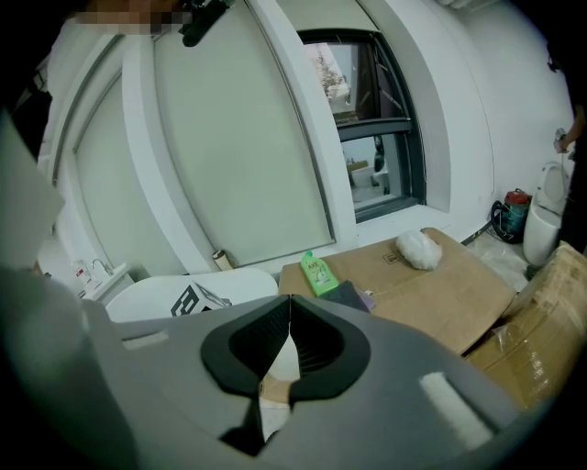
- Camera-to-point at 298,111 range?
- I'd estimate 574mm.
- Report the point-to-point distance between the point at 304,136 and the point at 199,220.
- That's roughly 823mm.
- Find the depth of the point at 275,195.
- 769mm.
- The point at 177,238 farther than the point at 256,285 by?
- The point at 177,238 is farther by 115mm.
